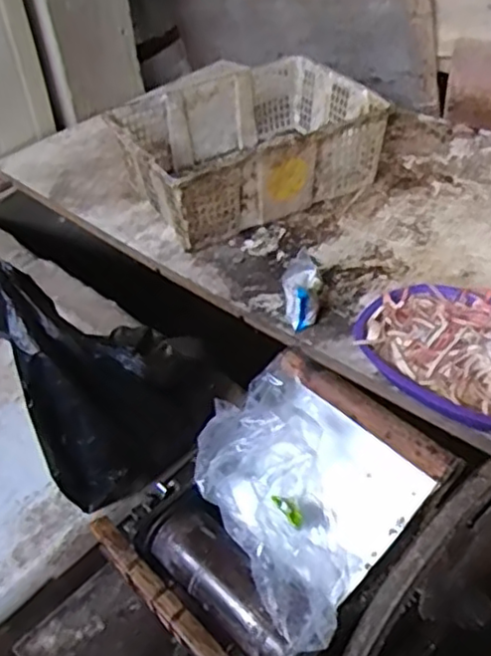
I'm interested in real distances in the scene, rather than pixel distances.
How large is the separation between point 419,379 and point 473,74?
88.9cm

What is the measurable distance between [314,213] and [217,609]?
0.92 m

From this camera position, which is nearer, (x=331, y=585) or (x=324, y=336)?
(x=331, y=585)

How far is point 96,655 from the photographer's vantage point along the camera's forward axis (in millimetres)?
727

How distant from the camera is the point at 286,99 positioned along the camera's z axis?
1524 millimetres

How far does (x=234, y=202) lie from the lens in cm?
123.1

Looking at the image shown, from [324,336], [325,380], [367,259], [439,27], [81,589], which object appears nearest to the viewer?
[325,380]

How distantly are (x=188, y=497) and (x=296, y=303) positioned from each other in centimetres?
52.5

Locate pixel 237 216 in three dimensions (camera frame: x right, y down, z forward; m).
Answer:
(-0.016, -0.206, 1.259)

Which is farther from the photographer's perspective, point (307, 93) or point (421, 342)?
point (307, 93)

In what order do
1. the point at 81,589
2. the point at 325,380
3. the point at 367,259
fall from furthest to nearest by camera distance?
the point at 367,259, the point at 81,589, the point at 325,380

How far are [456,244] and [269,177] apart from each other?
1.147ft

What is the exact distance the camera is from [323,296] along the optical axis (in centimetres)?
112.6

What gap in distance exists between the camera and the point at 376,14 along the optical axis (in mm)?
1551

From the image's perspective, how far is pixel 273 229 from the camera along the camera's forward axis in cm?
129.8

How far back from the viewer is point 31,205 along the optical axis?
1.48 meters

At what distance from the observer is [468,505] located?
0.42m

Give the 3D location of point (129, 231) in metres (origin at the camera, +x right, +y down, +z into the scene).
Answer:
(-0.226, -0.188, 1.318)

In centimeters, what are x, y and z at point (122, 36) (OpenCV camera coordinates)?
(-29.7, -70.3, 163.1)

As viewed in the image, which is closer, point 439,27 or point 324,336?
point 324,336

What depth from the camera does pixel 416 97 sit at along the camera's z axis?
1631 mm

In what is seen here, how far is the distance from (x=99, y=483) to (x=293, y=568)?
16.36 inches

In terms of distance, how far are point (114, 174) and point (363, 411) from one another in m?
1.08
